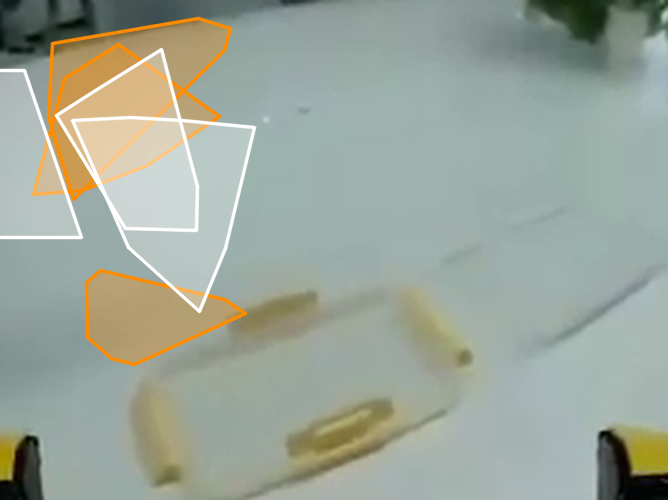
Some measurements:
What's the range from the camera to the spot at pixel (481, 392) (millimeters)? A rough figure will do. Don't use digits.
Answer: three hundred seven millimetres
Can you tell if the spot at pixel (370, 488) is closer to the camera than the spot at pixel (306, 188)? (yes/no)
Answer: yes
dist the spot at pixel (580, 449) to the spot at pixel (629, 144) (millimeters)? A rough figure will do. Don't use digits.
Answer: four hundred thirty-three millimetres
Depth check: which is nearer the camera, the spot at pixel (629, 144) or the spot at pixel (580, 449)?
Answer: the spot at pixel (580, 449)
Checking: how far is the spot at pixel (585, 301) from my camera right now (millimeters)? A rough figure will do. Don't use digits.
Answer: three hundred sixty-two millimetres
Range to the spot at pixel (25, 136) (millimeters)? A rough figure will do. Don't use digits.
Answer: six hundred forty-two millimetres
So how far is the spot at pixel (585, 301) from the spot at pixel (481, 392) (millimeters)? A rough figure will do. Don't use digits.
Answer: one hundred twenty-two millimetres
